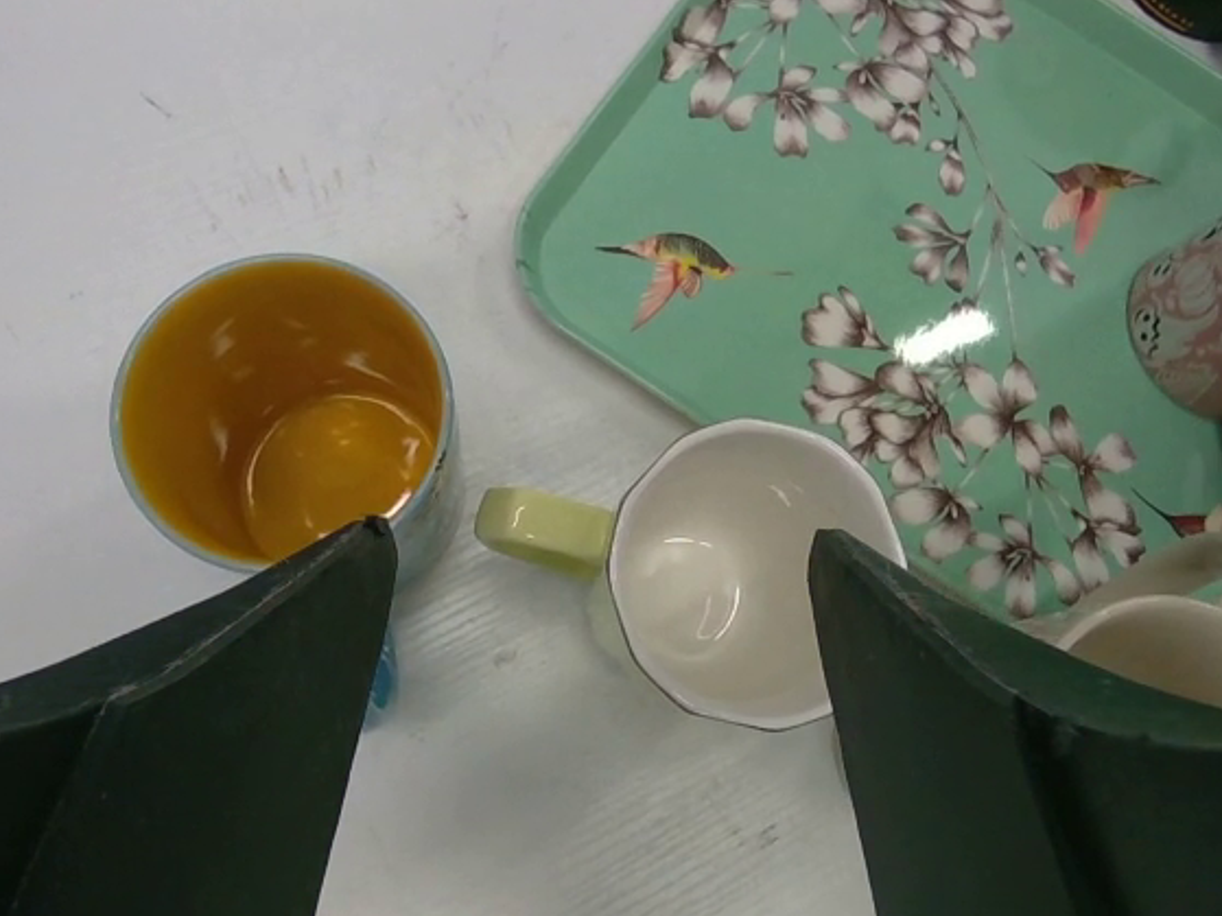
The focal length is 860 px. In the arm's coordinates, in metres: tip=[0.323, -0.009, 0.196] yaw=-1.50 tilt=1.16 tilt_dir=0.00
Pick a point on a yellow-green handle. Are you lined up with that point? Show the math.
Yellow-green handle: at (534, 525)
Going straight down, the gripper lands at: (542, 621)
Offset right in the image ≈ -0.008 m
Offset up in the image ≈ 0.019 m
Image right, in the arm's axes = (cos(yaw), sin(yaw)) = (cos(-1.50), sin(-1.50)) = (0.071, -0.997)
Image up, in the arm's axes = (-sin(yaw), cos(yaw)) = (0.997, 0.071)
Move = offset right * image right + offset up * image up = -0.008 * (0.071, -0.997) + 0.019 * (0.997, 0.071) = (0.018, 0.009) m
Goal = tip + move = (0.323, -0.009) + (0.018, 0.009) = (0.341, 0.000) m
Length of the move = sqrt(0.018^2 + 0.009^2) = 0.02012 m
Lined up (within 0.02 m)? 0.02012 >= 0.02, so no
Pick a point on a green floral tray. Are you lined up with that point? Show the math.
Green floral tray: at (864, 202)
Going straight down, the gripper lands at: (542, 621)
Offset right in the image ≈ 0.139 m
Offset up in the image ≈ 0.190 m
Image right, in the arm's axes = (cos(yaw), sin(yaw)) = (cos(-1.50), sin(-1.50)) = (0.071, -0.997)
Image up, in the arm's axes = (-sin(yaw), cos(yaw)) = (0.997, 0.071)
Move = offset right * image right + offset up * image up = 0.139 * (0.071, -0.997) + 0.190 * (0.997, 0.071) = (0.199, -0.125) m
Goal = tip + move = (0.323, -0.009) + (0.199, -0.125) = (0.522, -0.134) m
Length of the move = sqrt(0.199^2 + (-0.125)^2) = 0.235 m
Lined up (within 0.02 m)? 0.235 >= 0.02, so no
